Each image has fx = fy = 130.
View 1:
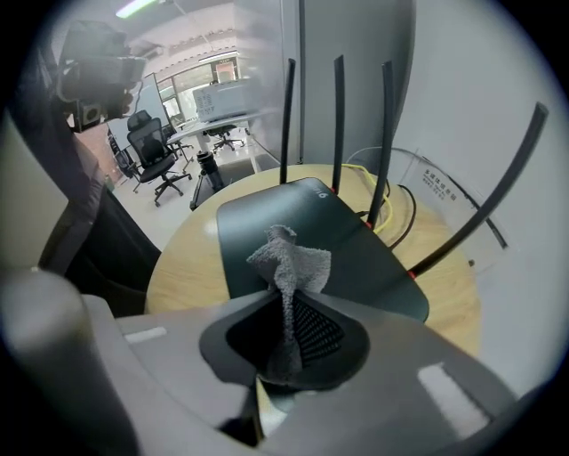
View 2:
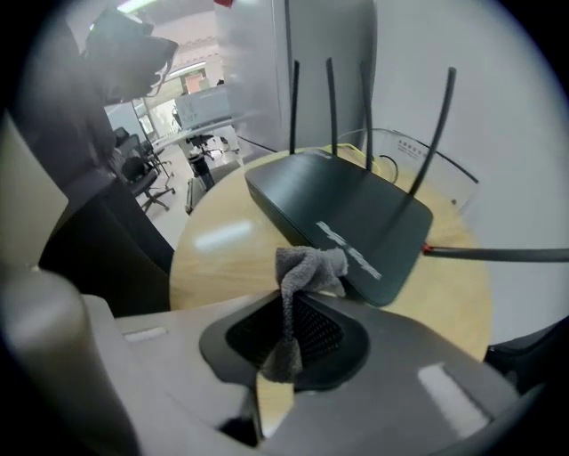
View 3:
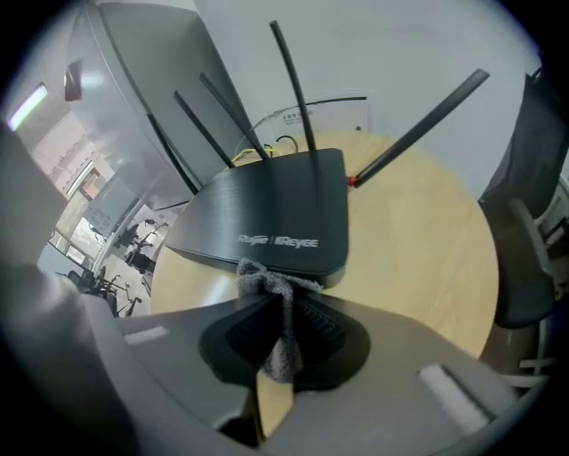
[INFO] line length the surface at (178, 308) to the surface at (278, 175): 22.0 centimetres
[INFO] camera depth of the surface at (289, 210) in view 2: 14.2 centimetres
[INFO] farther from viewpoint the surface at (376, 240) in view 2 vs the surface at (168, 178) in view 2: the surface at (168, 178) in view 2
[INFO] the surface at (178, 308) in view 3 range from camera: 13.3 centimetres
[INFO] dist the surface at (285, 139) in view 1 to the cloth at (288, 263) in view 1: 16.7 centimetres
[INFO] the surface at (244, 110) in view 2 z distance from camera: 47.4 centimetres
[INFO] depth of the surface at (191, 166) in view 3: 36.1 centimetres
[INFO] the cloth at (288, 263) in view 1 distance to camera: 10.2 centimetres
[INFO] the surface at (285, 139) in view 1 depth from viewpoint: 17.2 centimetres
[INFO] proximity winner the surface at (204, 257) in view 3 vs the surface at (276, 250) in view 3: the surface at (276, 250) in view 3
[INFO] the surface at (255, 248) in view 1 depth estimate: 13.9 centimetres
